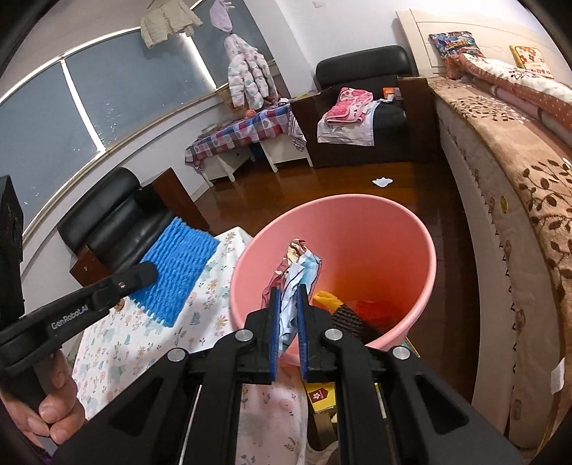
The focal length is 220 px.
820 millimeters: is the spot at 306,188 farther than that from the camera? Yes
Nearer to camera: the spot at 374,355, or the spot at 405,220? Looks like the spot at 374,355.
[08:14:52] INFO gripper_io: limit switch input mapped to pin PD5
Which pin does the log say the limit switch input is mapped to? The limit switch input is mapped to pin PD5.
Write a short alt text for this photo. Gripper holding a crumpled wrapper over a bin
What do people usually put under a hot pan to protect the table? A trivet
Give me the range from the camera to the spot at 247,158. Depth: 2261 millimeters.
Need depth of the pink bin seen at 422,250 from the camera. Depth: 189 millimeters.
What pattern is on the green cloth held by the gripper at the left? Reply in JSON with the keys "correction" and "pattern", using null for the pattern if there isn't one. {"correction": "The cloth at the left is blue, not green.", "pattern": null}
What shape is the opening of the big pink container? Round
